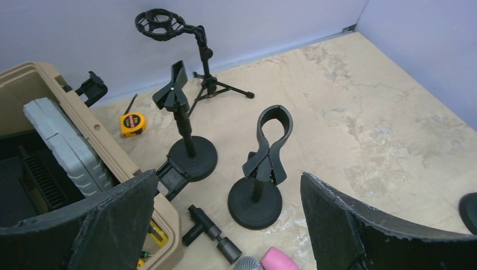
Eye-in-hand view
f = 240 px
> Could you work out the 3D offset from the gripper's fingertips to the pink microphone? Three numbers please, in m, along the camera axes: x right, y down, z forward.
[0.064, 0.177, 0.251]
